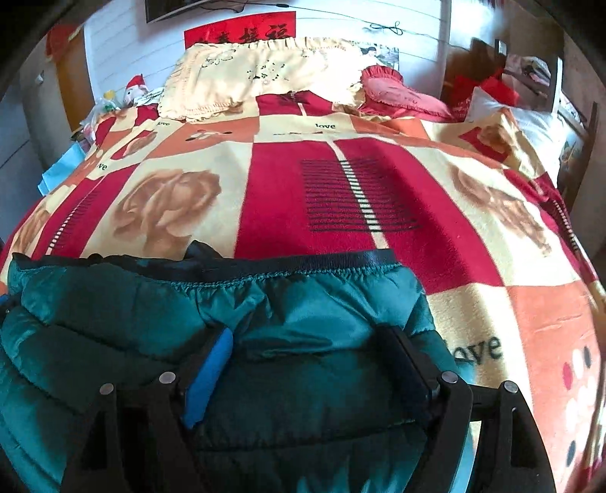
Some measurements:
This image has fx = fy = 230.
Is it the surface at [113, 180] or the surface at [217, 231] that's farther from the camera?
surface at [113, 180]

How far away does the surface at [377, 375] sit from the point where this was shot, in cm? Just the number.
10.1

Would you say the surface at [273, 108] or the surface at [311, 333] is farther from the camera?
surface at [273, 108]

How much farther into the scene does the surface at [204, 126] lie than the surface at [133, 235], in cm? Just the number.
33.6

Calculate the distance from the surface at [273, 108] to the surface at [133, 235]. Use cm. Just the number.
61.0

